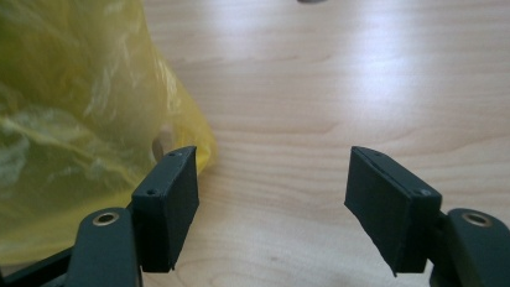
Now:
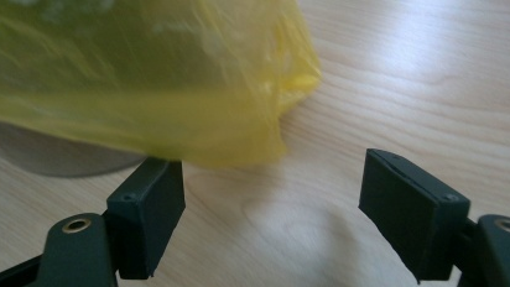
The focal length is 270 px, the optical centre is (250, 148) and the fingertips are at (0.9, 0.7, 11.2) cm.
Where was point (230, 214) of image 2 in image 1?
[169, 280]
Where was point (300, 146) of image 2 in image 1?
[220, 210]
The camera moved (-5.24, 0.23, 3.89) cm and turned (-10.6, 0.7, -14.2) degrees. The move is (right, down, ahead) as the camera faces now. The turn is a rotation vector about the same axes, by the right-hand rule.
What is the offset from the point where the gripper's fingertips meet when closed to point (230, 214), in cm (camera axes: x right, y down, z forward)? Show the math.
In image 1: (169, 280)
Lens distortion: small
Corrected for the turn = (169, 280) rotated by (10.6, -0.7, 14.2) degrees = (148, 201)
Shift in x = 148 - 230 = -82 px
Pixels from centre = 148 - 250 = -102 px
Depth = (focal length × move right - pixels from centre × move ahead) / shift = (270 × (-5.24) - (-102) × 3.89) / (-82) = (-1414.8 - (-396.78)) / (-82) = -1018.02 / (-82) = 12.4 cm
Right of the camera = (x - centre x) × depth / focal length = (230 - 250) × 12.4 / 270 = -0.9 cm
Down from the camera = (y - centre y) × depth / focal length = (214 - 148) × 12.4 / 270 = 3.0 cm
From the fingertips = (right, down, depth) - fingertips = (-0.9, 3.0, 12.4) - (0.9, 0.7, 11.2) = (-1.8, 2.3, 1.2) cm
Is that point where the fingertips would close? no
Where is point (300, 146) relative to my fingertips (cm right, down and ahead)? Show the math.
In image 1: (220, 210)
Lens distortion: small
Corrected for the turn = (220, 210) rotated by (10.6, -0.7, 14.2) degrees = (209, 150)
Shift in x = 209 - 300 = -91 px
Pixels from centre = 209 - 250 = -41 px
Depth = (focal length × move right - pixels from centre × move ahead) / shift = (270 × (-5.24) - (-41) × 3.89) / (-91) = (-1414.8 - (-159.49)) / (-91) = -1255.31 / (-91) = 13.8 cm
Right of the camera = (x - centre x) × depth / focal length = (300 - 250) × 13.8 / 270 = 2.6 cm
Down from the camera = (y - centre y) × depth / focal length = (146 - 148) × 13.8 / 270 = -0.1 cm
From the fingertips = (right, down, depth) - fingertips = (2.6, -0.1, 13.8) - (0.9, 0.7, 11.2) = (1.7, -0.8, 2.6) cm
Is that point where the fingertips would close? no
